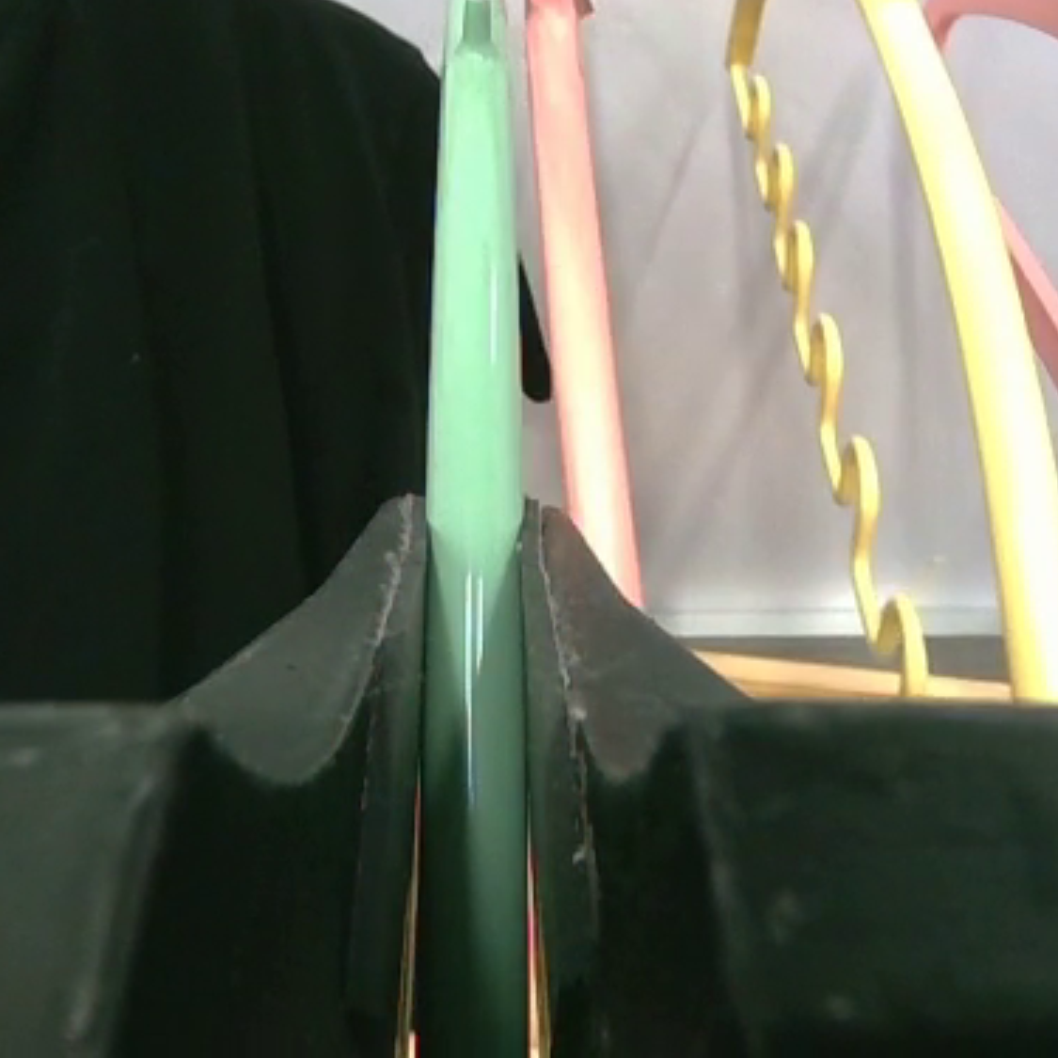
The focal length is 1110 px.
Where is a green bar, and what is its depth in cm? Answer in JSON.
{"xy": [478, 904], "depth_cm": 10.5}
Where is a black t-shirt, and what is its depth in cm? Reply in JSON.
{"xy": [12, 387], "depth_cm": 35.0}
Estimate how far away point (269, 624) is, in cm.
45.0
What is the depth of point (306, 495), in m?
0.445
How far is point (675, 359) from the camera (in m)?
0.604
